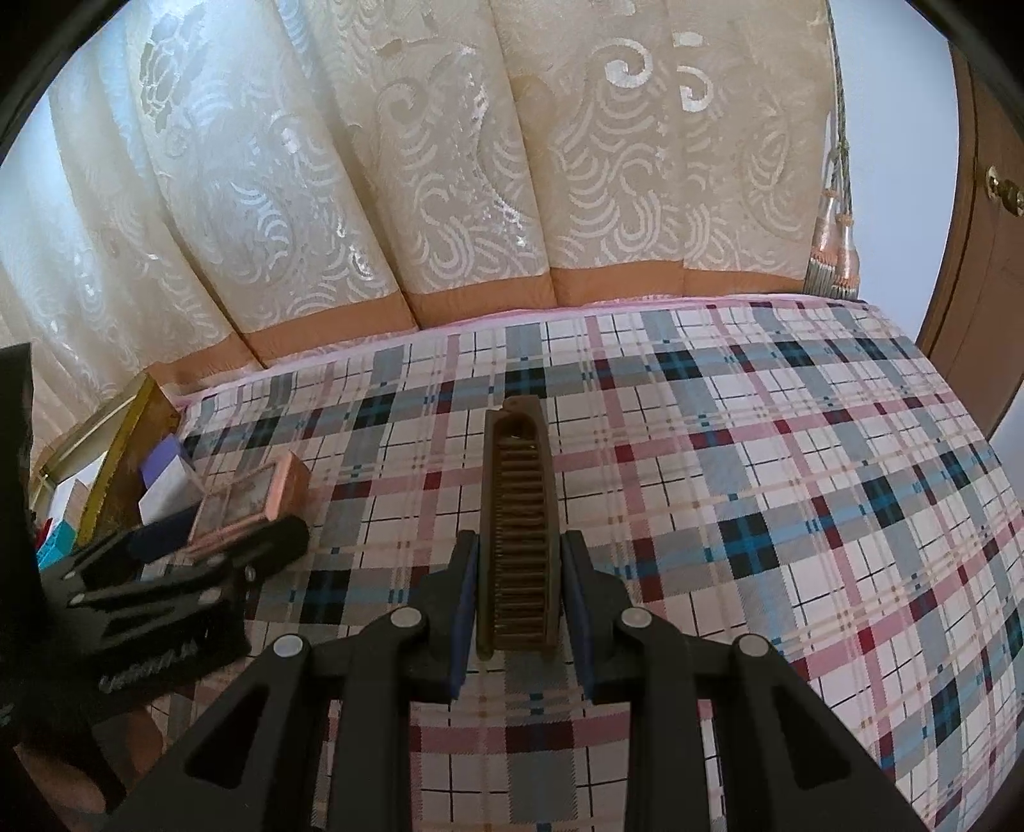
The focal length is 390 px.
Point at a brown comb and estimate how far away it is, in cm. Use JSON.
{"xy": [516, 532], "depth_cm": 12.1}
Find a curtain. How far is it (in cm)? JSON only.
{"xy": [384, 160], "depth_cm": 17.3}
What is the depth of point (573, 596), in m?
0.093
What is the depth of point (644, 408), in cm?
18.4
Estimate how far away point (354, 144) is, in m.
0.163
